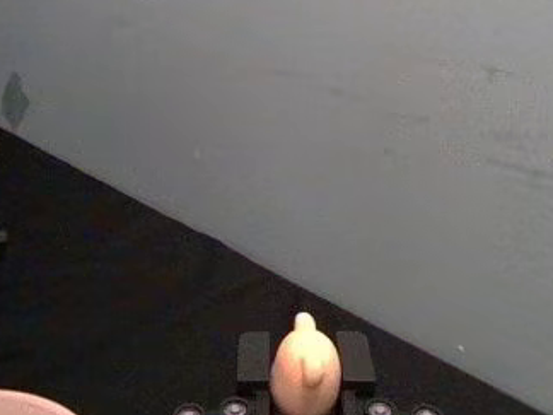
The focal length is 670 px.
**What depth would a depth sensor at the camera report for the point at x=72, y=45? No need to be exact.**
29 inches

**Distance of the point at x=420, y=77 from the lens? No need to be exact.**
18 inches

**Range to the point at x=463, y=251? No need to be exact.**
19 inches

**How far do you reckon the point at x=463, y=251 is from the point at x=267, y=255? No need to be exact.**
8 inches

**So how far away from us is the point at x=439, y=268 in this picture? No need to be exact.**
20 inches

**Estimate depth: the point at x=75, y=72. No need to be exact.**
29 inches

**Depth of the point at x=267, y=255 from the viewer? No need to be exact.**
24 inches

